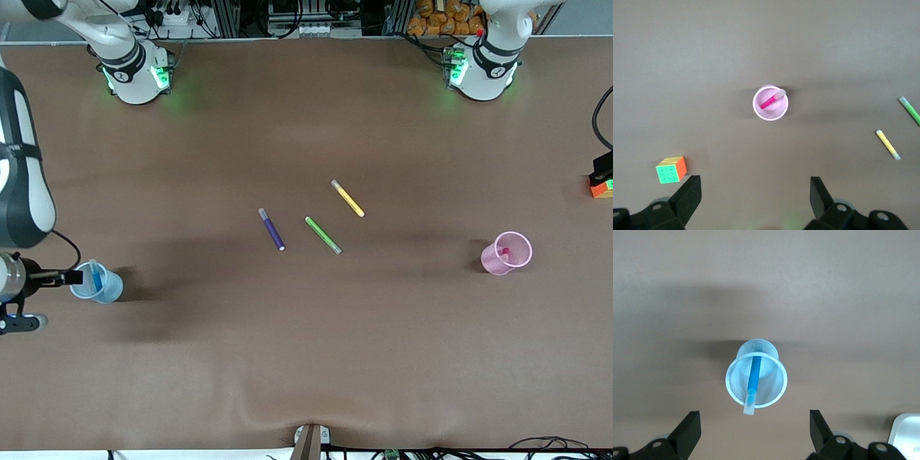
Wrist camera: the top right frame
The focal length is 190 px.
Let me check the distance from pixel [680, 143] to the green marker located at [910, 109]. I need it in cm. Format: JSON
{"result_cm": 74.0}
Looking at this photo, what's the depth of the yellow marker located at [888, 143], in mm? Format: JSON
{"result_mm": 607}
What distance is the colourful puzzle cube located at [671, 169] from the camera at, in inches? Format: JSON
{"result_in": 22.1}
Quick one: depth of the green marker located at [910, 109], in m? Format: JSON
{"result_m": 0.581}
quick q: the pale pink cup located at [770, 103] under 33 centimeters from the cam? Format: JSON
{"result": false}
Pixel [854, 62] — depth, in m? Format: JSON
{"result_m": 0.552}
